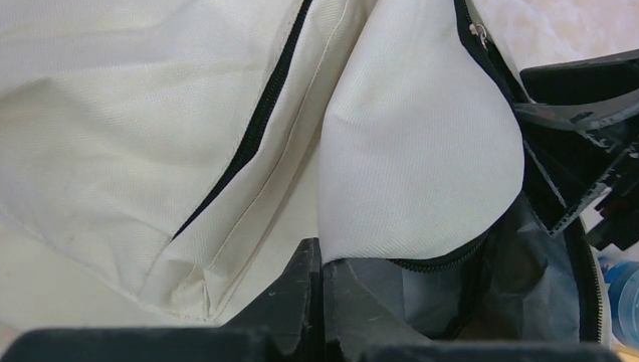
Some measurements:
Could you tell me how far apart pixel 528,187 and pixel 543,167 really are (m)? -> About 0.018m
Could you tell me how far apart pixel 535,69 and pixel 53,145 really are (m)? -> About 0.276m
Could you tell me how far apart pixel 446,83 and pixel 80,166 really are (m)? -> About 0.203m
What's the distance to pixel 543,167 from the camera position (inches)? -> About 8.1in
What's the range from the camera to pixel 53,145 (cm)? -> About 24.9cm
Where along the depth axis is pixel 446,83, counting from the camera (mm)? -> About 176mm
